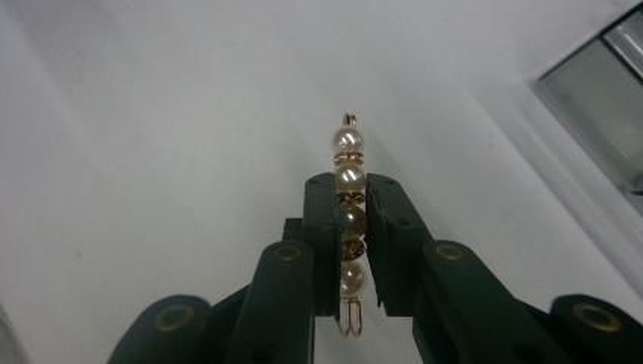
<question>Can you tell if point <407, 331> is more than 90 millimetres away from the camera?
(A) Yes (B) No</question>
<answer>(A)</answer>
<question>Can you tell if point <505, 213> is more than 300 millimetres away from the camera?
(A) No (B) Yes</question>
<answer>(A)</answer>
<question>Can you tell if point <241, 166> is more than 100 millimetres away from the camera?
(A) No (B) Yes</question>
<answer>(B)</answer>
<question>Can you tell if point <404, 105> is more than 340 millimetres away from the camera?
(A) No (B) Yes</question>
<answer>(A)</answer>
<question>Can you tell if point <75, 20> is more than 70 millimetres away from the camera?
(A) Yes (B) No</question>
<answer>(A)</answer>
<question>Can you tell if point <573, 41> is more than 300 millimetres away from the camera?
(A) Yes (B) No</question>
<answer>(B)</answer>
